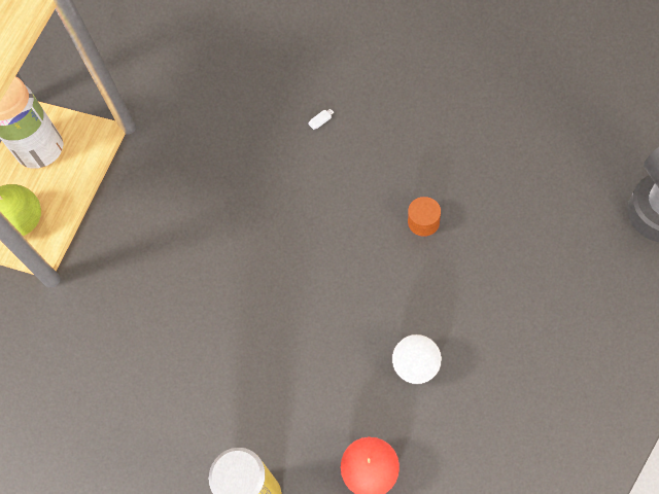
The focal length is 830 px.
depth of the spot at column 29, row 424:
0.949 m
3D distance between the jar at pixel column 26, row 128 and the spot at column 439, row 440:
0.612 m
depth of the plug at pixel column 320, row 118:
1.090 m
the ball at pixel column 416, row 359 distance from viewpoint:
0.893 m
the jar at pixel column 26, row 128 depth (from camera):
1.008 m
